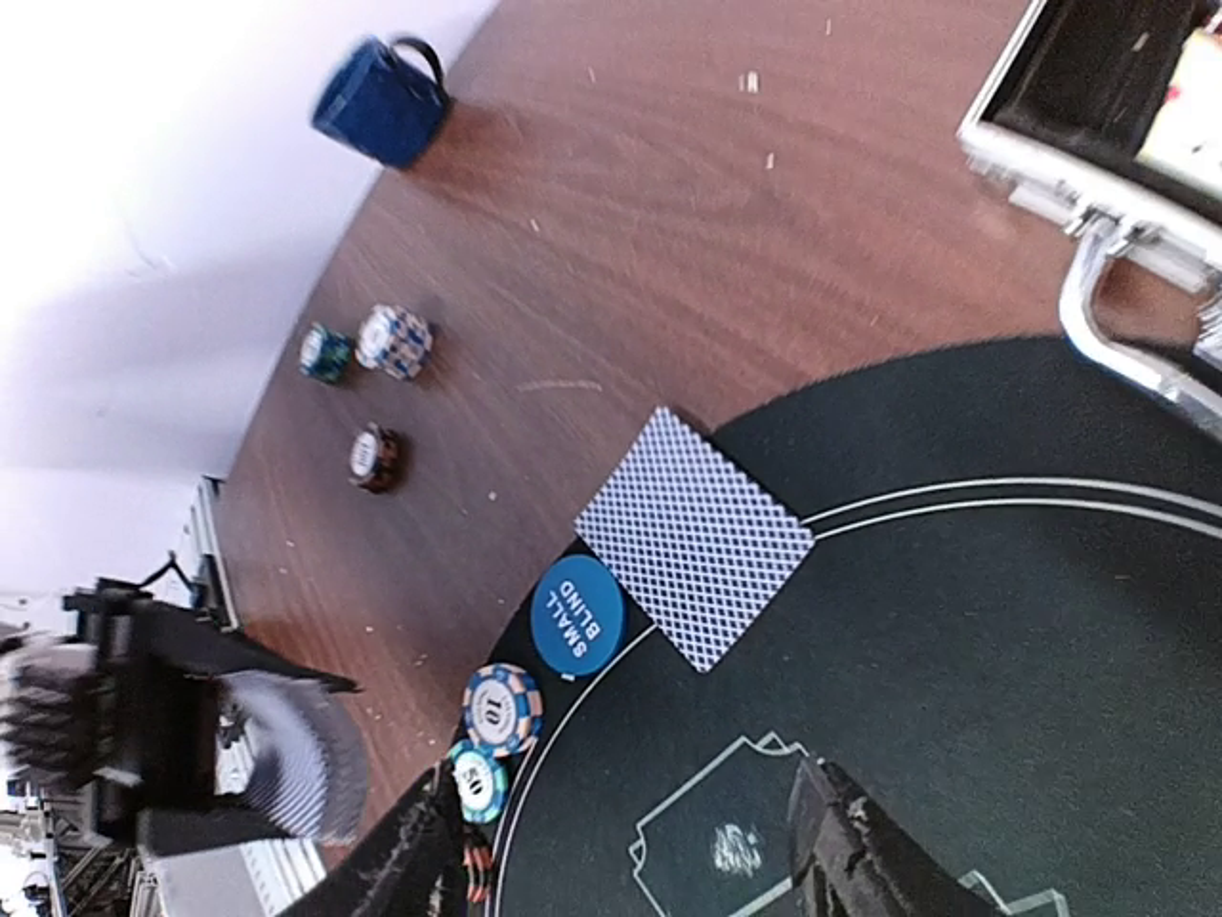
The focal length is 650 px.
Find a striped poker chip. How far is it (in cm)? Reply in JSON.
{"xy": [503, 702], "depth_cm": 25.8}
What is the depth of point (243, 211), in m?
0.516
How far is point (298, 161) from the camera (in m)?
0.523
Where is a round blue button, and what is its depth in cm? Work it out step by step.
Pixel: (579, 600)
Endpoints: (578, 556), (578, 675)
Size in the image = 675 - 556 = 119 px
Real size ≈ 4.8 cm
Depth = focal length × real size / size in the image = 650 × 4.8 / 119 = 26.2 cm
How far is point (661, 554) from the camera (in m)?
0.239
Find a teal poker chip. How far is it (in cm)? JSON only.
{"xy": [482, 778], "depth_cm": 25.8}
